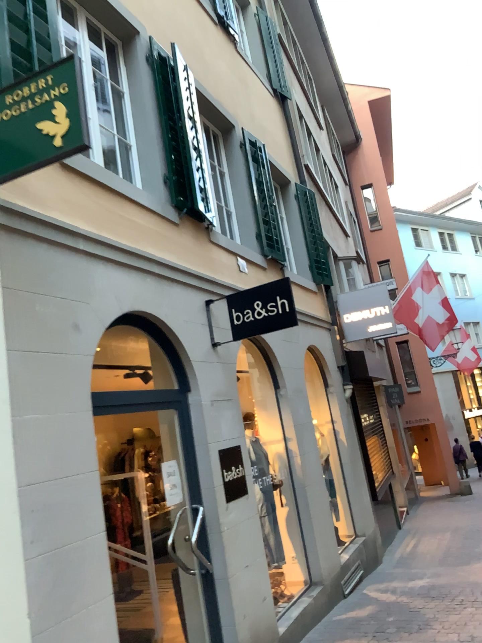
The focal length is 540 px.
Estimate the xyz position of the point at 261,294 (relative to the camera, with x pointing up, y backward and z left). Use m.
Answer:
(0.18, -4.60, -0.18)

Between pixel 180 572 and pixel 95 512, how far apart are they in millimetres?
1721

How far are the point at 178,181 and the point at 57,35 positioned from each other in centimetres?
157

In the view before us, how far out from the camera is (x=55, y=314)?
2938 millimetres

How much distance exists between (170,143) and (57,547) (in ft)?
11.2

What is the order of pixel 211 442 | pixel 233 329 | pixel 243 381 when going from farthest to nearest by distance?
pixel 243 381
pixel 233 329
pixel 211 442

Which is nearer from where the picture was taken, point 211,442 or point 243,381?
point 211,442

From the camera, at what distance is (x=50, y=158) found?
7.95ft

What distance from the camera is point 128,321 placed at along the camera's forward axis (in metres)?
3.70

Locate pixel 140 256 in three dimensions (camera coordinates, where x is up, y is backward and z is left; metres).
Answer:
(0.42, -3.83, 0.71)

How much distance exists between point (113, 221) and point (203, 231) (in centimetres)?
136

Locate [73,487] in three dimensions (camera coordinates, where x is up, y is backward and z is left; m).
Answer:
(-0.88, -2.75, 0.85)

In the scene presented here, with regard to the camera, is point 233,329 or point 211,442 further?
point 233,329

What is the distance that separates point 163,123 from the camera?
4.75 meters

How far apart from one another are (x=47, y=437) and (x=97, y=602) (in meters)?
0.87

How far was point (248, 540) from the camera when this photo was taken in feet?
13.6

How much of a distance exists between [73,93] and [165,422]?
2.65 meters

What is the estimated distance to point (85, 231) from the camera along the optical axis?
10.8 ft

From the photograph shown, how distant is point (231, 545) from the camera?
4.06 metres

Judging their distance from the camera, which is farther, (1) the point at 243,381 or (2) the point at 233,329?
(1) the point at 243,381

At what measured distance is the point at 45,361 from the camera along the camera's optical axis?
109 inches

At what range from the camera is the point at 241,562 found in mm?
4043

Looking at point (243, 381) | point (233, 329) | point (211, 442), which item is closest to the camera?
point (211, 442)
